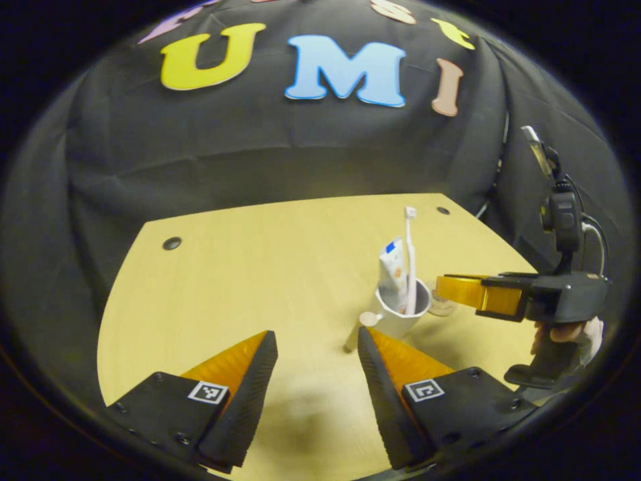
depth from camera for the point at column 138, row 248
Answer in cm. 41.5
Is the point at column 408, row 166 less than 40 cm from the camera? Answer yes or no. No.
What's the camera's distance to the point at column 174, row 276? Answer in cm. 35.3
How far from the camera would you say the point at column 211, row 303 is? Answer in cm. 31.1
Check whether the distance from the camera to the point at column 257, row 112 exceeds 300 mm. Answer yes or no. Yes.
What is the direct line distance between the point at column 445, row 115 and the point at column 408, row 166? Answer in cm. 32.2
